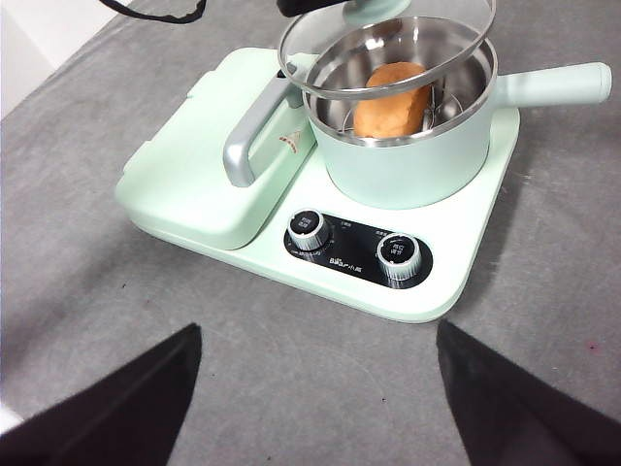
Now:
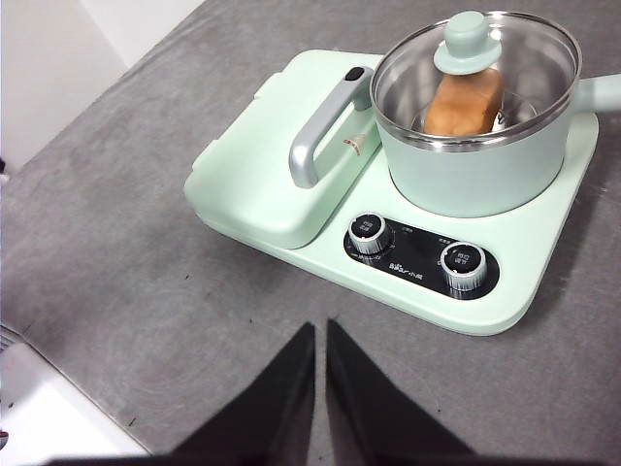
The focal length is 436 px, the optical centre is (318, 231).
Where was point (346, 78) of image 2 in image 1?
[278, 75]
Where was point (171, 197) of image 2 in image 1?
[103, 203]
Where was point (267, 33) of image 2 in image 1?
[200, 32]
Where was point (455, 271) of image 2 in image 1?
[391, 262]
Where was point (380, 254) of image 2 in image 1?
[320, 250]
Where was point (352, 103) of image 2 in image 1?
[286, 100]
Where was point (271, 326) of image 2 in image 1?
[215, 330]
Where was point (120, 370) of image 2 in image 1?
[56, 388]
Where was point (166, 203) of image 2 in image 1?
[99, 210]
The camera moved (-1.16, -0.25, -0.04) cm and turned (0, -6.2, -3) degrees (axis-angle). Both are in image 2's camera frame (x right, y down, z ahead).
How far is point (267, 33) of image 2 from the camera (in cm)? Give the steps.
In image 1: (200, 32)
Lens distortion: small
Corrected for the turn = (200, 32) rotated by (0, 6.2, 3) degrees = (260, 32)
Parallax in x = 260 − 267 = -7 px, too small to triangulate
Depth by eye ≈ 82.4 cm
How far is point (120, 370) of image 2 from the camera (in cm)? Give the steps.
In image 1: (56, 388)
Lens distortion: small
Corrected for the turn = (56, 388) rotated by (0, 6.2, 3) degrees = (109, 367)
Parallax in x = 109 − 120 = -11 px
Pixels from centre = 109 − 318 = -209 px
Depth = (focal length × move right − pixels from centre × move ahead) ÷ parallax = (436 × (-1.16) − (-209) × (-0.04)) ÷ (-11) = (-505.76 − 8.36) ÷ (-11) = -514.12 ÷ (-11) = 46.7 cm
